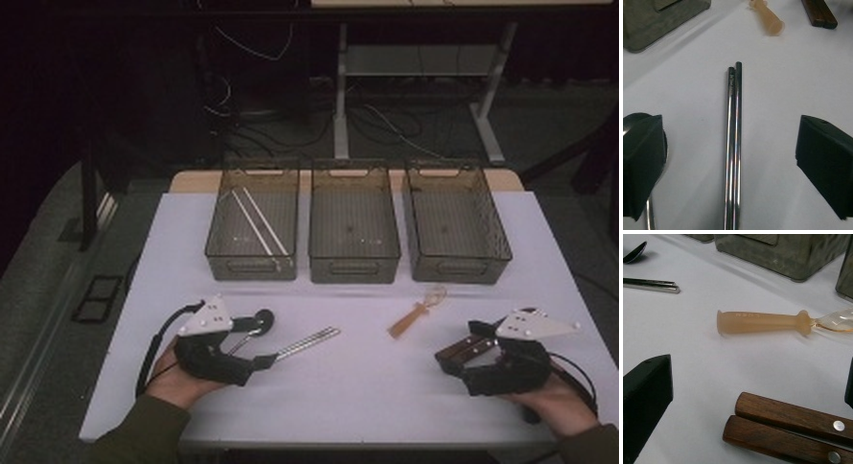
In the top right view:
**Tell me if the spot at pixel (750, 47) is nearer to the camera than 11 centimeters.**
No

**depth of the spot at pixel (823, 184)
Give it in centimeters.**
About 8.3 centimeters

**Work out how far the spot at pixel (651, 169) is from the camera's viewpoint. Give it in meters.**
About 0.077 meters

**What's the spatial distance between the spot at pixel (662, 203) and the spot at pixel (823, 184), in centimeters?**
About 9.5 centimeters

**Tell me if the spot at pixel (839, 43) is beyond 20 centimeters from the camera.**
Yes

